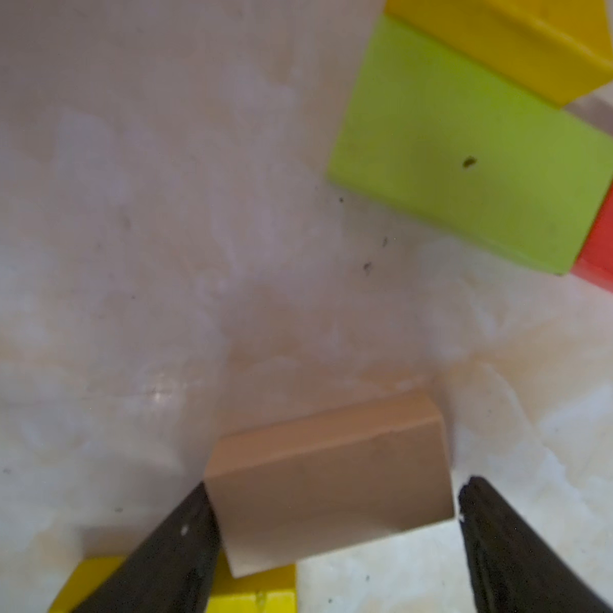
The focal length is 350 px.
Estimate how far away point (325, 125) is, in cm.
8.2
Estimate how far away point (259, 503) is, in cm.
8.3
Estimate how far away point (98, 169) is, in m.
0.079
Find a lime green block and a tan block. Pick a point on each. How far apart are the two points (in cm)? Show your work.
Lime green block: pixel (453, 145), depth ≈ 7.2 cm
Tan block: pixel (327, 481), depth ≈ 8.4 cm
Difference in the image plane ≈ 7.6 cm
Depth difference = 8.4 - 7.2 = 1.2 cm
Distance = √(difference in the image plane² + depth difference²) = √(7.6² + 1.2²) = 7.7 cm
